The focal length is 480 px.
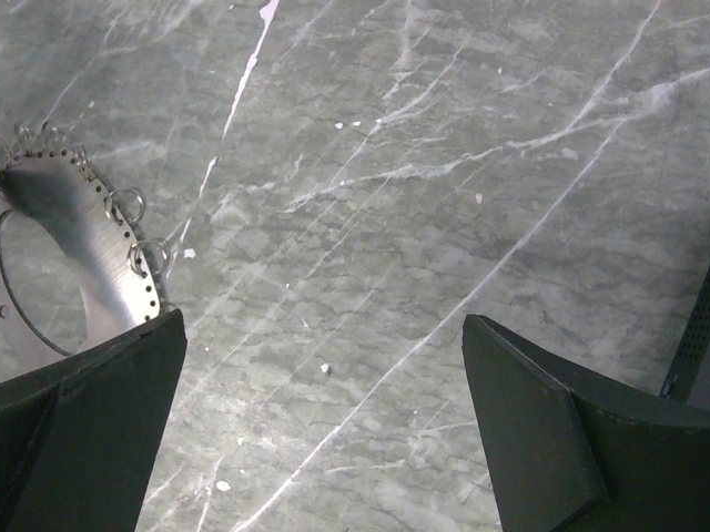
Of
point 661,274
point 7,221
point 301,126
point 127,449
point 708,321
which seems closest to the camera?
point 127,449

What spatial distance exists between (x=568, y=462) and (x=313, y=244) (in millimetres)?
219

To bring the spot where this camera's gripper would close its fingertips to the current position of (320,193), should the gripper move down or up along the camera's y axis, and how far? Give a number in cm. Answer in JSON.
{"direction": "up", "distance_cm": 6.2}

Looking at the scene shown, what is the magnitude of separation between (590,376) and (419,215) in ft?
0.628

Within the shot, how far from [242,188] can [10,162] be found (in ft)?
0.573

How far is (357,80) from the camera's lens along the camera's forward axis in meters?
0.290

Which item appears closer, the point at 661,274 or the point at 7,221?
the point at 661,274

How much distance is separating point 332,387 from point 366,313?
0.156 feet

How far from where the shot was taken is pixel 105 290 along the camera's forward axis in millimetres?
306

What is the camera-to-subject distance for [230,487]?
28.4 cm

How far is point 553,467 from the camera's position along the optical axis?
8.7 centimetres

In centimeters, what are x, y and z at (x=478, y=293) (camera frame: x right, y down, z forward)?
(6.8, 1.5, 27.0)

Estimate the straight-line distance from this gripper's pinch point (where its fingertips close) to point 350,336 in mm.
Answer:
132

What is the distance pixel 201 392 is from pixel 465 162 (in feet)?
0.684

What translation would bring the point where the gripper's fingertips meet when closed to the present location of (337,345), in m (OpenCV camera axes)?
(-0.001, 0.028, 0.131)

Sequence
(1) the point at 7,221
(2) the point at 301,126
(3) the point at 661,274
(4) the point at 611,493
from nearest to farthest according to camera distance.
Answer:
(4) the point at 611,493, (3) the point at 661,274, (2) the point at 301,126, (1) the point at 7,221

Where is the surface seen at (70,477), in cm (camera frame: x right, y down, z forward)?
(-5.2, 3.8, 8.5)

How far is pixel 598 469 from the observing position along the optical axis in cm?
7.2

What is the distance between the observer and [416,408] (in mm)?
270

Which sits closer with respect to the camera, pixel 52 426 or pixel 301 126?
pixel 52 426

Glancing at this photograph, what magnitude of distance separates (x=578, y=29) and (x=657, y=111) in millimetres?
63

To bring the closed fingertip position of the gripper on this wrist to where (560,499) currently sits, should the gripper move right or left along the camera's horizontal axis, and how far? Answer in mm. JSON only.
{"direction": "right", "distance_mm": 46}

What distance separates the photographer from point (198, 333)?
29.4cm

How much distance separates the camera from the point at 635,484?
0.209 ft

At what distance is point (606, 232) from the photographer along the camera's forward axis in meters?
0.261

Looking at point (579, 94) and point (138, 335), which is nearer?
point (138, 335)

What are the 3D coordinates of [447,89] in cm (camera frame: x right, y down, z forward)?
(5.4, -10.3, 28.1)
